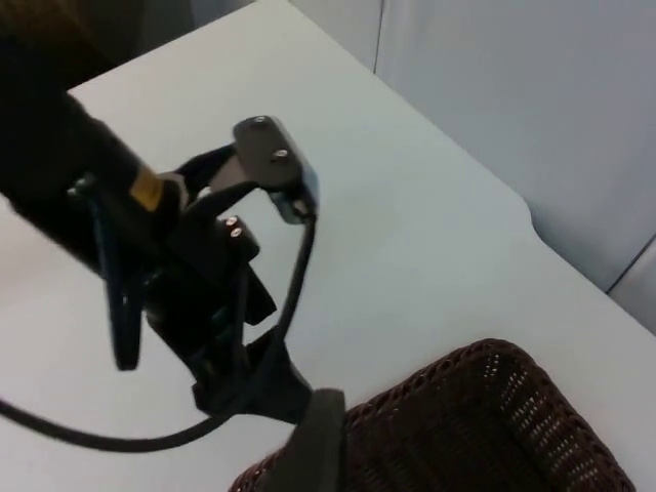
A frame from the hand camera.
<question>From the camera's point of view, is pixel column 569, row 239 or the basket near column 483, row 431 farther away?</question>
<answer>Pixel column 569, row 239</answer>
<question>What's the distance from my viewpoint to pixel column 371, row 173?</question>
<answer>752 mm</answer>
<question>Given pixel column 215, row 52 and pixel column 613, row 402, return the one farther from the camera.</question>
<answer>Pixel column 215, row 52</answer>
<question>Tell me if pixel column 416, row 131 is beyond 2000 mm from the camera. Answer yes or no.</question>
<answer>No</answer>
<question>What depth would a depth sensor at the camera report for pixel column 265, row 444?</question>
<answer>581 mm</answer>
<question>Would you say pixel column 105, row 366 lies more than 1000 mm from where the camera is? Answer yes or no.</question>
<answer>No</answer>
